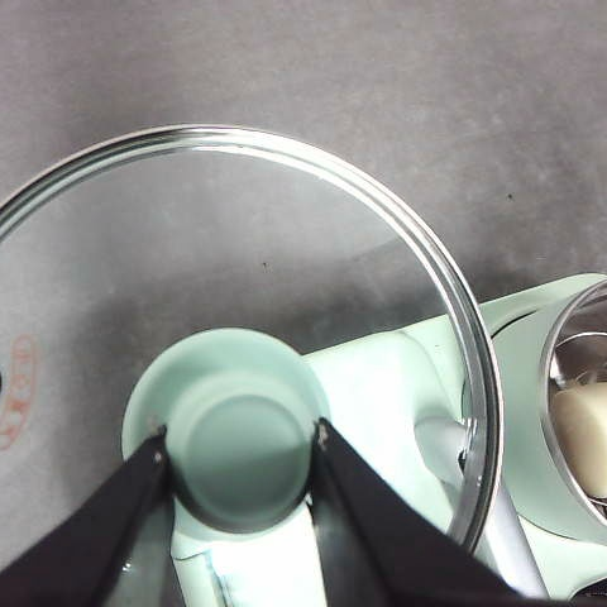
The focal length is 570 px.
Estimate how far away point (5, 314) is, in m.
0.424
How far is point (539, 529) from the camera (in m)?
0.371
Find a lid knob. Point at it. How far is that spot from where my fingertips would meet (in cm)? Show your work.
Where the fingertips would meet: at (246, 442), depth ≈ 12.3 cm
Lid knob: at (242, 445), depth ≈ 10.2 cm
Forward = object depth − fingertip depth = 10.2 − 12.3 = -2.1 cm
Right of the fingertips ≈ -0.1 cm
Down from the fingertips ≈ -0.4 cm
Distance = √(forward² + right² + down²) = √((-2.1)² + (-0.1)² + (-0.4)²) = 2.1 cm
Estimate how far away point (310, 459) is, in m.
0.105
